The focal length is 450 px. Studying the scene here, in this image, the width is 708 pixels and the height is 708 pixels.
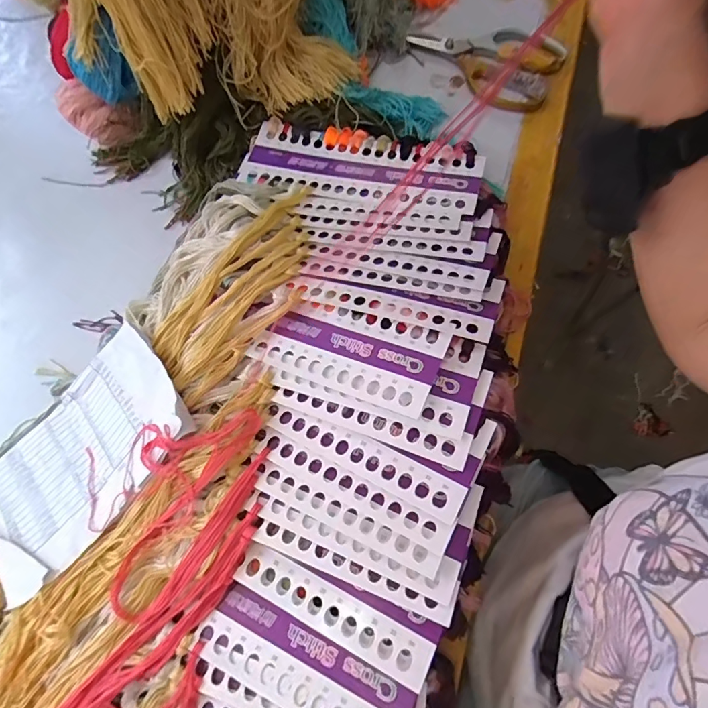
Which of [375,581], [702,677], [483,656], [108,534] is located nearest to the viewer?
[702,677]

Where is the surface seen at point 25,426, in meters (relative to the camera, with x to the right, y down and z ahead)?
(-0.320, 0.070, 0.436)

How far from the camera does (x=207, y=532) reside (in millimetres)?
328

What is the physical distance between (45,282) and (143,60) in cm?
24.6

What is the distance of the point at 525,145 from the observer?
504mm

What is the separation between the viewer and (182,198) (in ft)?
1.634

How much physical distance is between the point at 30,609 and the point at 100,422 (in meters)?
0.147

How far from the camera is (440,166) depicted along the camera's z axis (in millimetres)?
458

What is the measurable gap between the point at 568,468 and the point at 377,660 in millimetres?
311

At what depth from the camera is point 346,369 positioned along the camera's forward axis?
363mm

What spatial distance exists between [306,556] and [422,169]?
37.9cm

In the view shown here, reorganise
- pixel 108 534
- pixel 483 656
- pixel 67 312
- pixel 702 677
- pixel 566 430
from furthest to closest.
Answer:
1. pixel 566 430
2. pixel 67 312
3. pixel 483 656
4. pixel 108 534
5. pixel 702 677

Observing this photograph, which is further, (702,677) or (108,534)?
(108,534)

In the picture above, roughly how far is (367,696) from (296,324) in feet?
0.905

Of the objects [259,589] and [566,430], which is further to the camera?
[566,430]

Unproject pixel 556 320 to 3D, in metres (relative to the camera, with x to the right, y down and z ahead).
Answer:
(0.529, -0.089, 1.171)

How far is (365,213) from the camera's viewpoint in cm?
43.5

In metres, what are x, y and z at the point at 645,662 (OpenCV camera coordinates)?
(0.123, 0.130, 0.189)

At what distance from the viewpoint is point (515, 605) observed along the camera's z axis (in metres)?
0.376

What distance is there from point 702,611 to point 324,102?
0.508m

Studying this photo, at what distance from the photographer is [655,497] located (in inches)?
8.60

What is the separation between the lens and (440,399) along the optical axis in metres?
0.344
